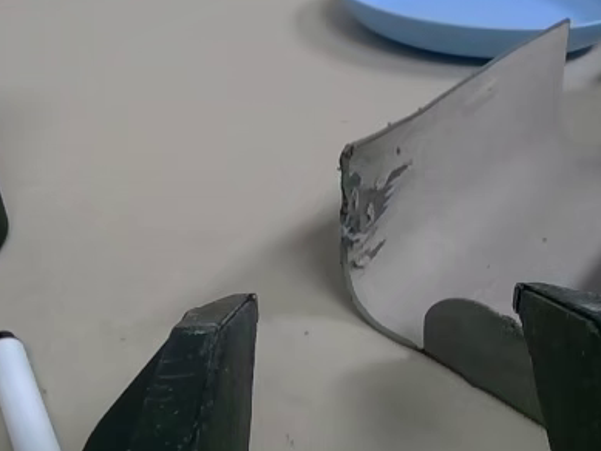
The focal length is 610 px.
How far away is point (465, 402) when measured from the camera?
15.1 cm

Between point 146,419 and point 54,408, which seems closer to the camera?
point 146,419

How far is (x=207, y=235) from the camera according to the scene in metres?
0.211

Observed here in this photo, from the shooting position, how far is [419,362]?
0.533 ft

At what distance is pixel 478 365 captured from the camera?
0.152 meters

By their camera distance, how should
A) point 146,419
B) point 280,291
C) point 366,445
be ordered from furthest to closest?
point 280,291, point 366,445, point 146,419

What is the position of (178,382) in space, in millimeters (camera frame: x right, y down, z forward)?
(-14, 18, 71)

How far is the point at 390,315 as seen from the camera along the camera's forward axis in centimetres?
17.4

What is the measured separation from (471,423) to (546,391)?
58 mm

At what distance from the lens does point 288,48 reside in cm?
34.2

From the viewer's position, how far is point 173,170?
24.3cm

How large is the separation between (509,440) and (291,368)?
58 mm

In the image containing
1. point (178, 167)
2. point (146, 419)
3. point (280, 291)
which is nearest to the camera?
point (146, 419)

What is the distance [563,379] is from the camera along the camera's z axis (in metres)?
0.085

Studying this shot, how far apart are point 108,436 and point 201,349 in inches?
0.60

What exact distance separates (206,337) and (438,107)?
0.117m

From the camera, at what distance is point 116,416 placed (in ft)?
0.223

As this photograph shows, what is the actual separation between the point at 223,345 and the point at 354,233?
93mm

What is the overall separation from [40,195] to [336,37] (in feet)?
0.653

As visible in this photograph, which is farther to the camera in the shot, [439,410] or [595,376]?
[439,410]

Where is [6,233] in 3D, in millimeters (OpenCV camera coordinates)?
(-102, 3, 215)

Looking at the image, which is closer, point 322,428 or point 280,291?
point 322,428

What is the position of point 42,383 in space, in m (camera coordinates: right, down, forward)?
(-0.068, 0.042, 0.161)
